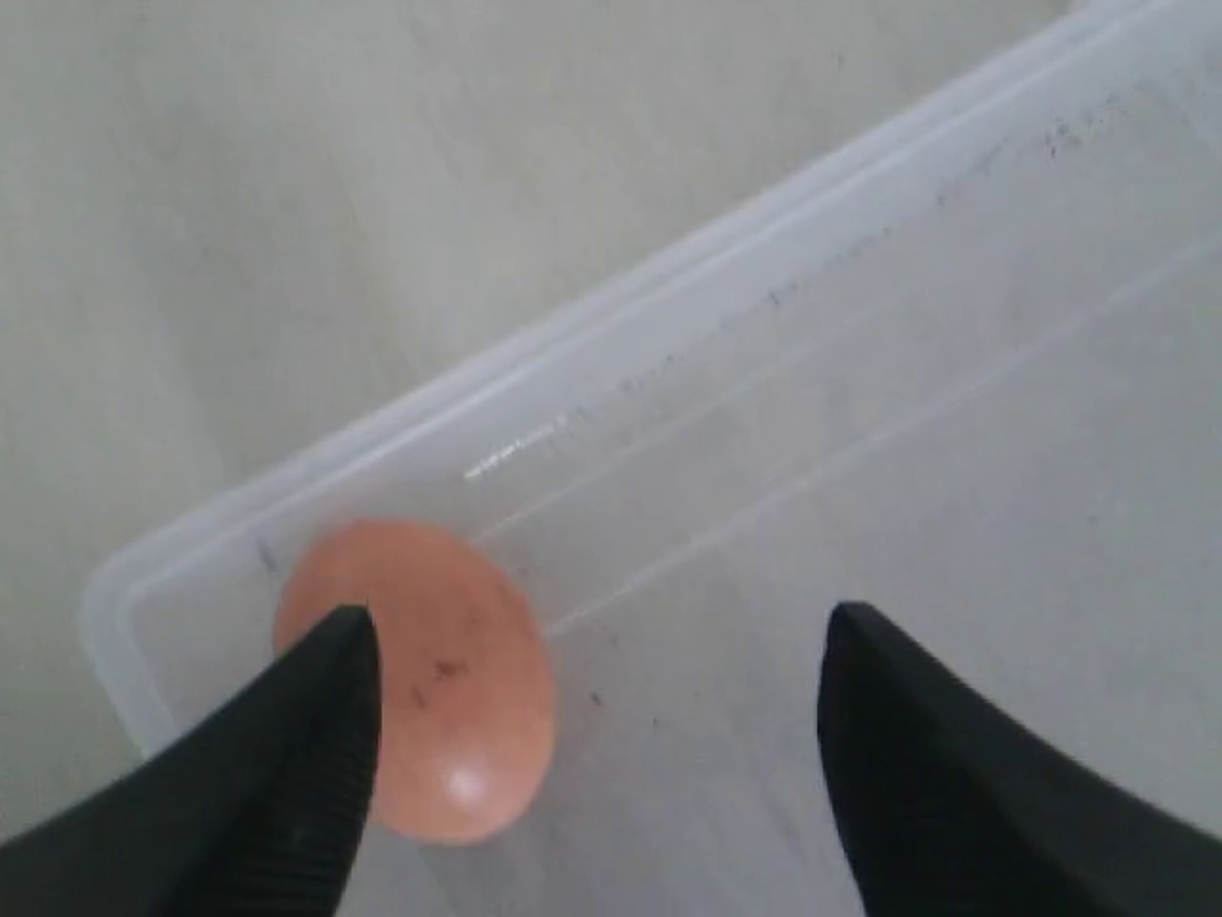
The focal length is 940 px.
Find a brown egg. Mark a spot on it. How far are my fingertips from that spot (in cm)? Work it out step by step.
Where the fingertips would meet: at (603, 669), depth ≈ 12.0 cm
Brown egg: at (468, 688), depth ≈ 14.3 cm
Ahead = object depth − fingertip depth = 14.3 − 12.0 = 2.3 cm
Right of the fingertips ≈ -2.1 cm
Down from the fingertips ≈ 0.9 cm
Straight-line distance = √(ahead² + right² + down²) = √(2.3² + (-2.1)² + 0.9²) = 3.2 cm
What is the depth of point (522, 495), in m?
0.191
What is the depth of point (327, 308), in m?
0.199
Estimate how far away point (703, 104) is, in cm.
20.7
